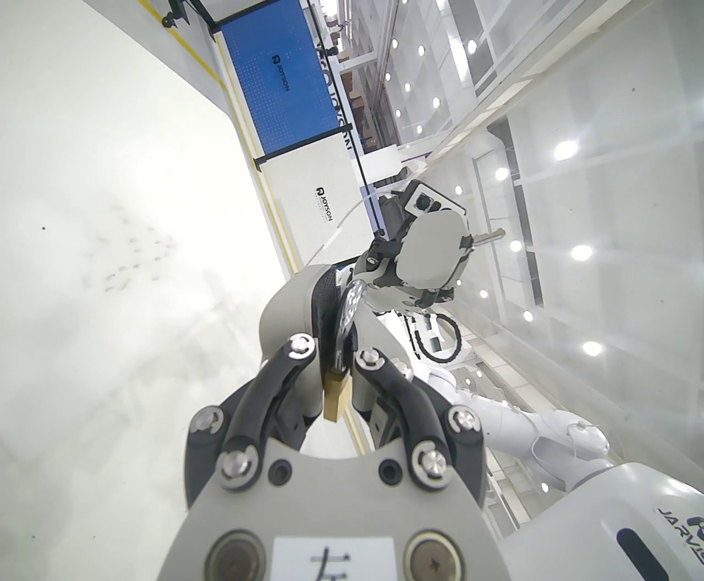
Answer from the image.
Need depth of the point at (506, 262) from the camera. 5.66 m
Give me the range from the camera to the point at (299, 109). 2.92 m
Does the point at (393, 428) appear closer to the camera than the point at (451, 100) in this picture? yes
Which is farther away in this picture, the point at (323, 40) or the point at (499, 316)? the point at (499, 316)
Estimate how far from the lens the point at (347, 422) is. 3.43 m
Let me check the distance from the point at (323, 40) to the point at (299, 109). 0.76 m
